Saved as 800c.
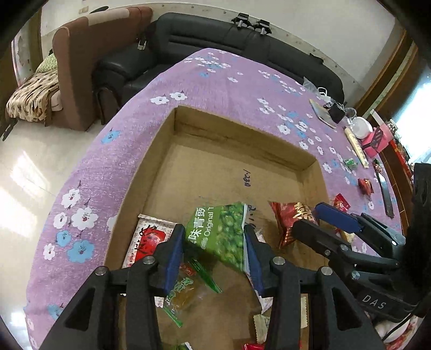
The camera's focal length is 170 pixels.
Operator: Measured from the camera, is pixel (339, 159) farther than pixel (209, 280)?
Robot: yes
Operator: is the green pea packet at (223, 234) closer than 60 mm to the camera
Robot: no
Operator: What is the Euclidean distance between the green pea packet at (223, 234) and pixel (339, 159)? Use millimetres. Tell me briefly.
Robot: About 349 mm, straight-line.
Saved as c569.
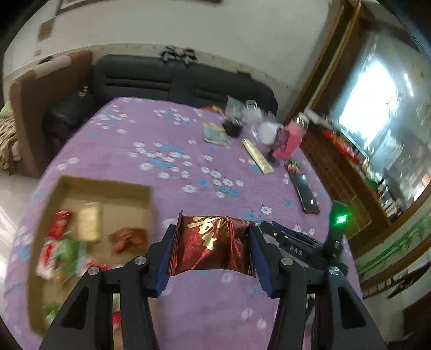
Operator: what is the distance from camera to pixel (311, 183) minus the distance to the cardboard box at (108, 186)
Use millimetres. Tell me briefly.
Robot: by 264 mm
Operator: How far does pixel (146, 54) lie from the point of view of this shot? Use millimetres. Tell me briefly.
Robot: Estimated at 1093 mm.
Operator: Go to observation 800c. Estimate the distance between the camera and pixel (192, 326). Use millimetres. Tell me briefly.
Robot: 100 mm, roughly.
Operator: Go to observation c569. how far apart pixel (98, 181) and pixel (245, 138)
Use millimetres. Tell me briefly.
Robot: Best guess: 510 mm.
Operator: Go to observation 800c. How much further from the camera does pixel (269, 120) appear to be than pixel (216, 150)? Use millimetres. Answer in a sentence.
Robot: My estimate is 74 mm.
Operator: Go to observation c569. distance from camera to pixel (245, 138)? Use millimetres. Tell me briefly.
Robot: Somewhere near 597 mm.
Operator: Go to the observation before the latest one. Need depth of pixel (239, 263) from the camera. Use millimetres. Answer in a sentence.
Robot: Pixel (239, 263) sits about 95 mm away.
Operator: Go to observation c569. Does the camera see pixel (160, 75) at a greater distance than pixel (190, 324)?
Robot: yes
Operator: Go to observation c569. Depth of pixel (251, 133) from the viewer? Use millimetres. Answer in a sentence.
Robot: The camera is 633 mm from pixel (251, 133).
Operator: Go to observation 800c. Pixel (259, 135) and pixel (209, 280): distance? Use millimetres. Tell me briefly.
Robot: Roughly 163 mm.
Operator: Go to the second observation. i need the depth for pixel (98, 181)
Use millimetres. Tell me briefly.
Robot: Roughly 249 mm from the viewpoint.
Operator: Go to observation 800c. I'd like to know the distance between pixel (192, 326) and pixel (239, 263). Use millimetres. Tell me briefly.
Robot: Straight line: 77 mm.
